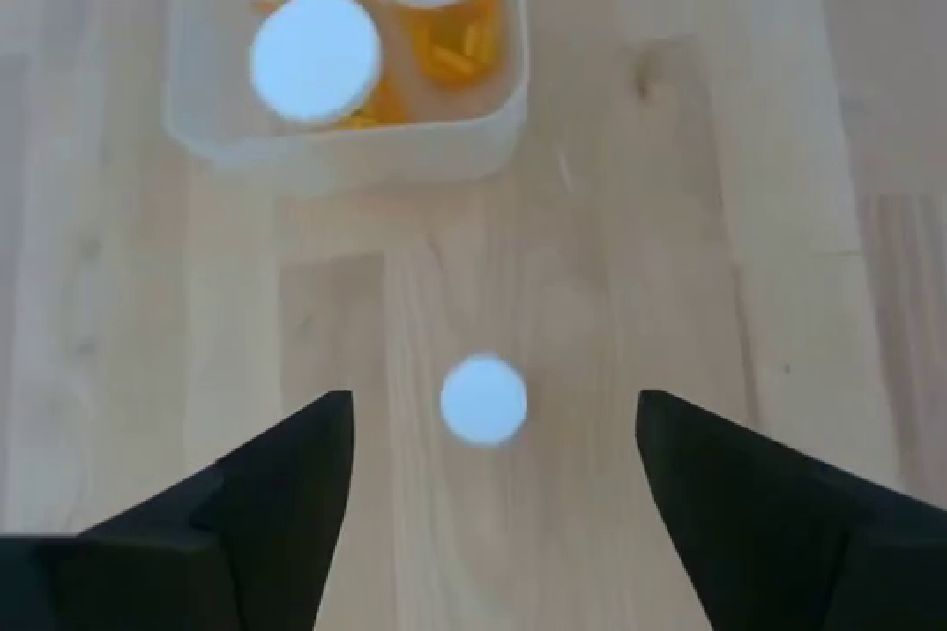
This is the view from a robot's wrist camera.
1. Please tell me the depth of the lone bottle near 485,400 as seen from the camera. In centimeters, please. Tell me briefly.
Somewhere near 16.4 cm.
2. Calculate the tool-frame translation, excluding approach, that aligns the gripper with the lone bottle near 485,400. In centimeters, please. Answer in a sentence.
Move the gripper 0.1 cm right and 2.2 cm down.
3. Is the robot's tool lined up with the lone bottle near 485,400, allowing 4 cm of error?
Yes.
